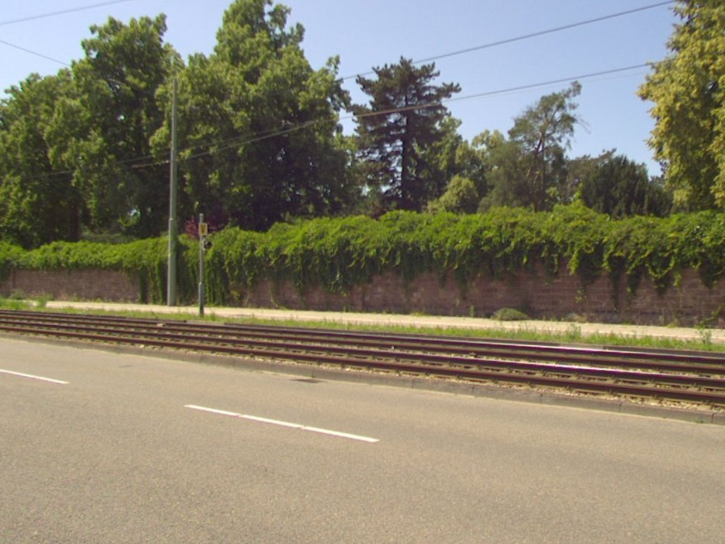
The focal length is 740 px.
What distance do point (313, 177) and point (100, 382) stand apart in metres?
27.8

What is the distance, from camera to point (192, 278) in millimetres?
34656

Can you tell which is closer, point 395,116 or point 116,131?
point 116,131

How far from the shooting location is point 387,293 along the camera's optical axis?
88.2 ft

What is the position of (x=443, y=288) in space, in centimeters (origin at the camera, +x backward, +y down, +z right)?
(-2512, 54, 274)

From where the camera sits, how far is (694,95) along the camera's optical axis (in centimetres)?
2018

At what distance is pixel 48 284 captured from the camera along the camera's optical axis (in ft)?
147

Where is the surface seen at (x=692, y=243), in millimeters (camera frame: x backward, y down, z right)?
(-19356, -719, 8727)

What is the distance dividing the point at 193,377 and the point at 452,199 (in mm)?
62482

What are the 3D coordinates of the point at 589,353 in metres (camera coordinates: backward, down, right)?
(-15.75, 1.67, 4.85)

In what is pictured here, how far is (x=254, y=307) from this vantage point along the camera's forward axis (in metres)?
31.8

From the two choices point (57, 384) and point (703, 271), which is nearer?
point (57, 384)

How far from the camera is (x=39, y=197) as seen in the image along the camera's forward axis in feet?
166

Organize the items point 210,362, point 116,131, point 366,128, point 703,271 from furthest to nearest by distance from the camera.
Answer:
point 366,128 → point 116,131 → point 703,271 → point 210,362

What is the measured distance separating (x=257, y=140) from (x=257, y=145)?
1782 mm

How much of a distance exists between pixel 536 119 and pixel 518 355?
44736 millimetres

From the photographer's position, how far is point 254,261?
31.4 m

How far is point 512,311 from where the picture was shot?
2338cm

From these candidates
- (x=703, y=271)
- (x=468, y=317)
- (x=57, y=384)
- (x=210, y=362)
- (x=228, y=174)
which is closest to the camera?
(x=57, y=384)

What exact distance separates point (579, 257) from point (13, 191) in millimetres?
46252

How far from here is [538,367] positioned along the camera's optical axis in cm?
1373

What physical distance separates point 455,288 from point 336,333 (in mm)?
5673

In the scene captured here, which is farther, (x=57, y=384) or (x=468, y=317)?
(x=468, y=317)
